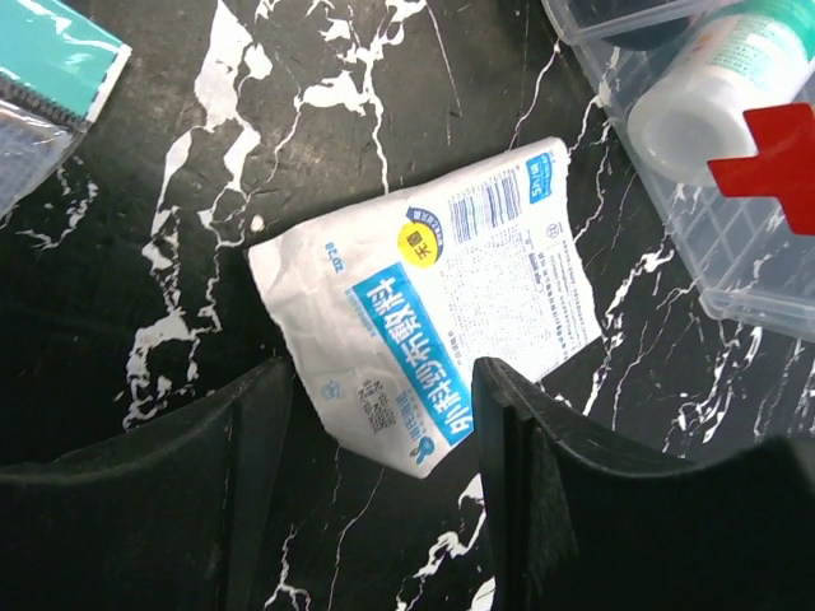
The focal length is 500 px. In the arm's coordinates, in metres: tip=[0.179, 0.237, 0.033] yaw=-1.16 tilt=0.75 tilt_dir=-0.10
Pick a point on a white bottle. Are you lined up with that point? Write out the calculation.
White bottle: pixel (748, 56)
Where the gripper would land if it went straight down: (376, 362)
Offset right in the picture: about 0.127 m
Offset up in the picture: about 0.095 m
Picture right, in the arm's axes = (cos(yaw), sin(yaw)) = (cos(-1.16), sin(-1.16)) = (0.399, -0.917)
Picture up, in the arm's axes = (-sin(yaw), cos(yaw)) = (0.917, 0.399)
Move = offset right * picture right + offset up * picture up = 0.127 * (0.399, -0.917) + 0.095 * (0.917, 0.399) = (0.138, -0.079) m
New position = tip + move = (0.179, 0.237) + (0.138, -0.079) = (0.317, 0.158) m
Length of the move = sqrt(0.138^2 + (-0.079)^2) = 0.159 m
Lined up (within 0.02 m)? 0.159 >= 0.02, so no
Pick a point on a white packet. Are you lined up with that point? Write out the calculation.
White packet: pixel (389, 292)
Where the gripper would land if it went straight down: (376, 362)
Offset right in the picture: about 0.004 m
Offset up in the picture: about 0.021 m
Picture right, in the arm's axes = (cos(yaw), sin(yaw)) = (cos(-1.16), sin(-1.16)) = (0.399, -0.917)
Picture up, in the arm's axes = (-sin(yaw), cos(yaw)) = (0.917, 0.399)
Move = offset right * picture right + offset up * picture up = 0.004 * (0.399, -0.917) + 0.021 * (0.917, 0.399) = (0.021, 0.005) m
New position = tip + move = (0.179, 0.237) + (0.021, 0.005) = (0.200, 0.242) m
Length of the move = sqrt(0.021^2 + 0.005^2) = 0.022 m
Lined up (within 0.02 m)? 0.022 >= 0.02, so no
